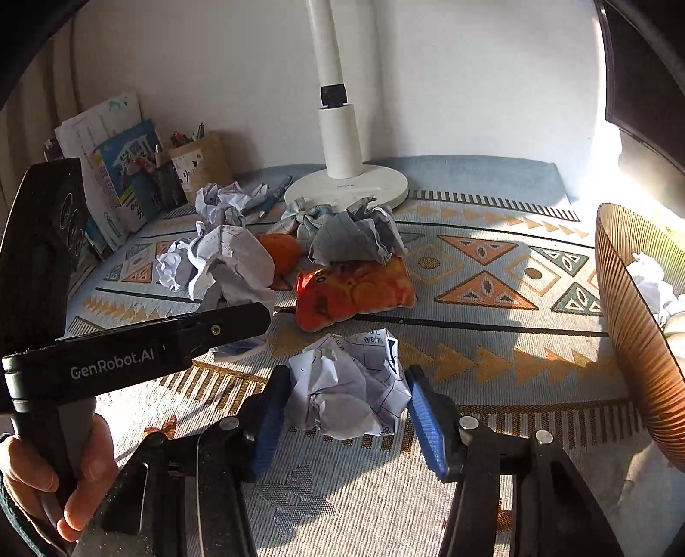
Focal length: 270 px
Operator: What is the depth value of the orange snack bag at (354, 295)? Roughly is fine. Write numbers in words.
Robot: One hundred seventy-six millimetres.
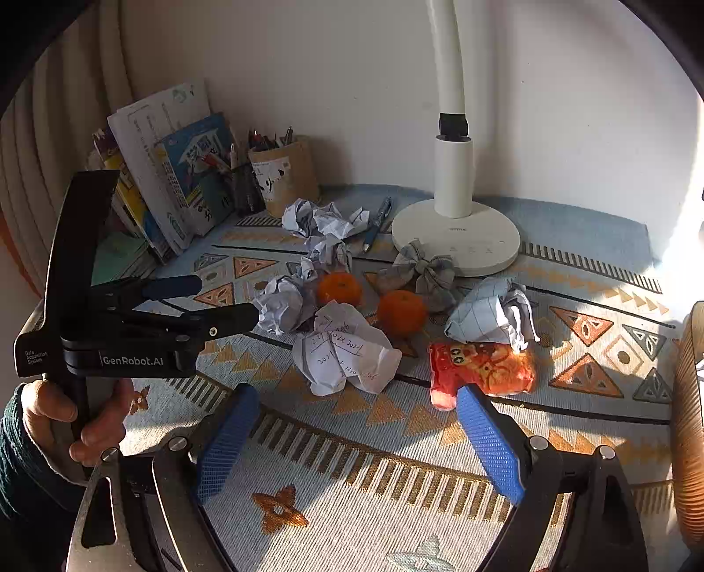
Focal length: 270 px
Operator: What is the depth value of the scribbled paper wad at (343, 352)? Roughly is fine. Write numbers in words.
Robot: One hundred sixty-five millimetres.
